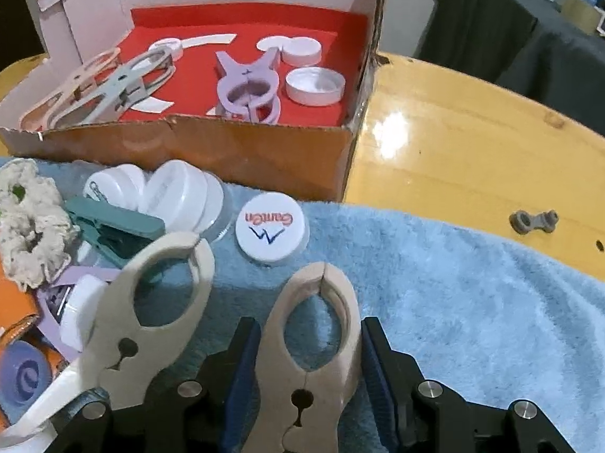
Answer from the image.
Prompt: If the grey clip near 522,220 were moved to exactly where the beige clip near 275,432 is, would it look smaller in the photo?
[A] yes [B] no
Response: B

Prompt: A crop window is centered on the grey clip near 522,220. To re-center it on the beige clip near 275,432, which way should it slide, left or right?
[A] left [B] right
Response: A

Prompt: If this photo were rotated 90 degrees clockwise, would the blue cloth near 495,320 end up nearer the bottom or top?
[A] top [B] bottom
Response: B

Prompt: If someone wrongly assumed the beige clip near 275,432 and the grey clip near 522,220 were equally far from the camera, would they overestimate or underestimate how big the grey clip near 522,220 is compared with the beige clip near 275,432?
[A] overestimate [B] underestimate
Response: B

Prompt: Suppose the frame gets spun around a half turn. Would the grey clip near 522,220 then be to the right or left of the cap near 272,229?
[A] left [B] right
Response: A

